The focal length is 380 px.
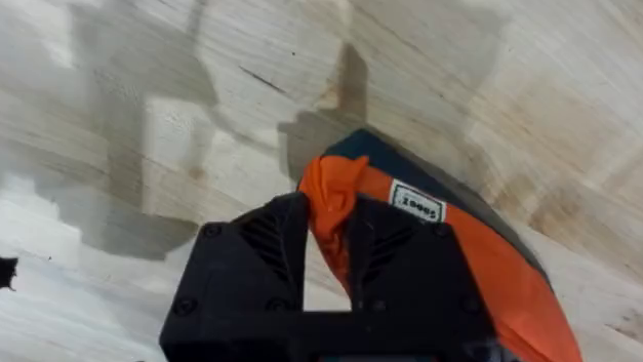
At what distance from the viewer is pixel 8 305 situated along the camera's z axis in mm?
347

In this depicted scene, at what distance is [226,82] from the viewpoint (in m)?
0.234

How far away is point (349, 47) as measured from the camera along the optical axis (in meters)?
0.220

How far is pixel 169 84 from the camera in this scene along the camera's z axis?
0.775 ft

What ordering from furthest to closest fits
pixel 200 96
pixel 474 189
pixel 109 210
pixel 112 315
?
pixel 112 315
pixel 109 210
pixel 474 189
pixel 200 96

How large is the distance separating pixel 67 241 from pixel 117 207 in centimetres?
6.2

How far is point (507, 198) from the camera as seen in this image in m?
0.268

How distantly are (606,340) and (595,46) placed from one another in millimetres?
275

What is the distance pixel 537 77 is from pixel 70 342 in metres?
0.460

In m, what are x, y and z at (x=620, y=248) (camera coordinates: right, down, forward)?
(0.230, 0.052, 0.287)

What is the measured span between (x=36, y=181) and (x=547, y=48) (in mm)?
355

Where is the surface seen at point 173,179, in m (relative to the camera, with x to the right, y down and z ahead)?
(-0.107, -0.001, 0.272)

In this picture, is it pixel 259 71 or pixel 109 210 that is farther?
pixel 109 210

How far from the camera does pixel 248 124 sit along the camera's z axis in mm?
248

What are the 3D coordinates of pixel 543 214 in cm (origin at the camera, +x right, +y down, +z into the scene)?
(16.2, 2.5, 27.4)

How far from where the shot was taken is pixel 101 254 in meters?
0.312

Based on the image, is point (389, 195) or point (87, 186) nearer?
point (389, 195)

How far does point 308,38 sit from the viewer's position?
0.717ft

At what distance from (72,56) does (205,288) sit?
0.606 ft

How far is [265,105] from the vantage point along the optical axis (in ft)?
0.790

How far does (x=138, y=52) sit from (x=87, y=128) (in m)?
0.069

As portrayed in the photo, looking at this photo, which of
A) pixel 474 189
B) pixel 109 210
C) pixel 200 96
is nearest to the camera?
pixel 200 96

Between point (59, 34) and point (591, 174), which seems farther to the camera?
point (591, 174)
